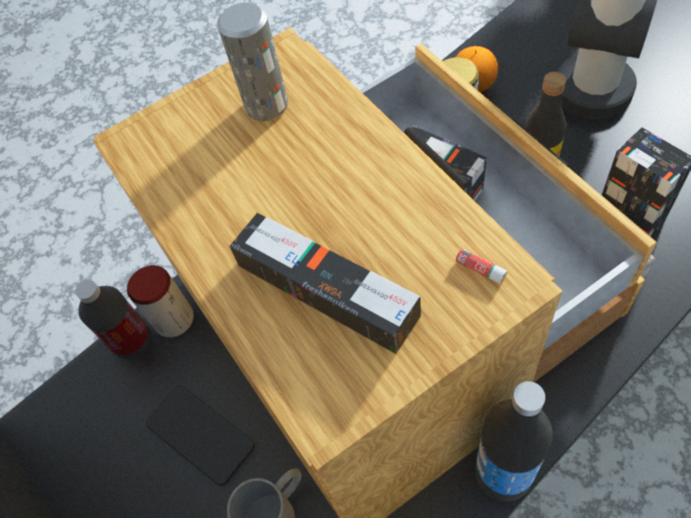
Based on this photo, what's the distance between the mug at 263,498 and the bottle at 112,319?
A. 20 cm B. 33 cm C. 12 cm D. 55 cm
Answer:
B. 33 cm
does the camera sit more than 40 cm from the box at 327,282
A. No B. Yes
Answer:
B. Yes
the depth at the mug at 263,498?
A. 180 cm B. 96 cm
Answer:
B. 96 cm
